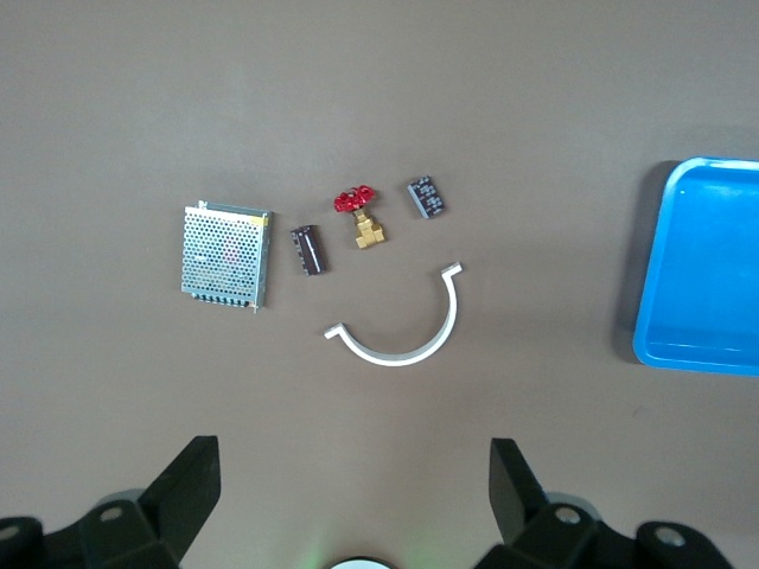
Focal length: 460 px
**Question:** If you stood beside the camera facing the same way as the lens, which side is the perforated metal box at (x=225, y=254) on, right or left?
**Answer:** left

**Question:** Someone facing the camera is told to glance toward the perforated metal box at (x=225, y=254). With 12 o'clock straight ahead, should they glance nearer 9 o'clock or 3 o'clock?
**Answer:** 3 o'clock

